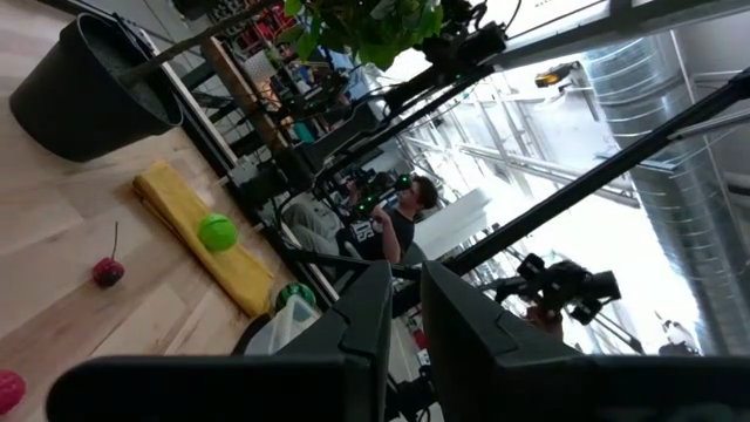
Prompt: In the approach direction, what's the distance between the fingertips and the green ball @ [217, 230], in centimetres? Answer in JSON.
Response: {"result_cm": 36.3}

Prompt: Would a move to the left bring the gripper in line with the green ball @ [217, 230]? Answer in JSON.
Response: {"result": true}

